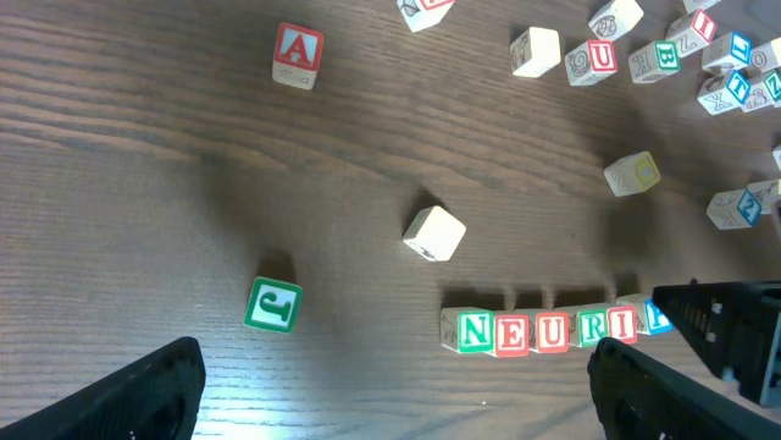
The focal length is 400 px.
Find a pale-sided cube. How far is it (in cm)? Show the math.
Pixel: (535, 49)
Opposite edges: (510, 52), (560, 52)
Span in the image = 560 - 510 = 50 px
Physical span ≈ 4.2 cm
Distance from the camera = focal length × physical span / span in the image = 400 × 4.2 / 50 = 33.6 cm
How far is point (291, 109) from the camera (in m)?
0.295
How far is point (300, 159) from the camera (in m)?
0.293
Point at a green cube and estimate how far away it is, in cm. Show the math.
Pixel: (275, 298)
Opposite edges: (268, 329), (278, 281)
Span in the image = √((278 - 268)² + (329 - 281)²) = 49 px
Physical span ≈ 3.0 cm
Distance from the camera = focal length × physical span / span in the image = 400 × 3.0 / 49 = 24.5 cm
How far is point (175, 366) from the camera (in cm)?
8.4
